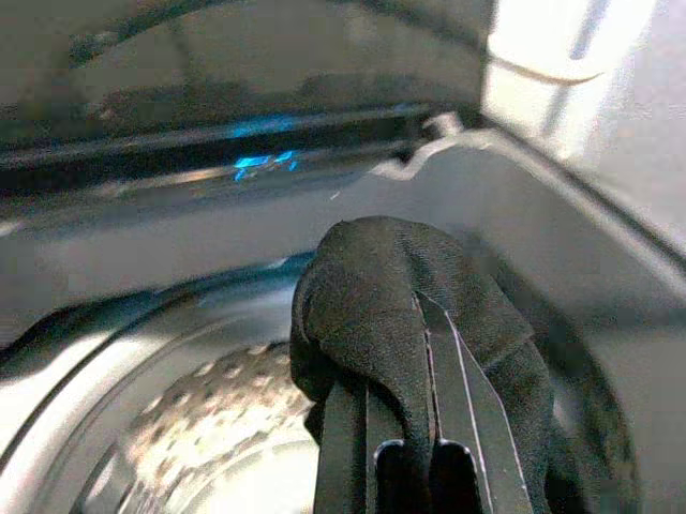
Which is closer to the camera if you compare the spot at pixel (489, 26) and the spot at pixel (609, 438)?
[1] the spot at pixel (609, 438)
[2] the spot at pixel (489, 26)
1
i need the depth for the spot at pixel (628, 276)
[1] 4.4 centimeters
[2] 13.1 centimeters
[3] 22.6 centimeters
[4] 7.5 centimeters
3
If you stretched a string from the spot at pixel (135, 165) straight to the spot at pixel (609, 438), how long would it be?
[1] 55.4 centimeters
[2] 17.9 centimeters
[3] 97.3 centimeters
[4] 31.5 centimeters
4
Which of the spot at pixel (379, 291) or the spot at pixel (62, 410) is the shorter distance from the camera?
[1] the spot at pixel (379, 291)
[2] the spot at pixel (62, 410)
1
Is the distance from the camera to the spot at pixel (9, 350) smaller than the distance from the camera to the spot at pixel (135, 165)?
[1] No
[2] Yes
1
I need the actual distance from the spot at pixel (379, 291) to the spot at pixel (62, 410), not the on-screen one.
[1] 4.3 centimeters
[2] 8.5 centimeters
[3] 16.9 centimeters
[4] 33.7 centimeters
4
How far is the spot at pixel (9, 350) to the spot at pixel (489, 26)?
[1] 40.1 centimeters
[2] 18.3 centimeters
1
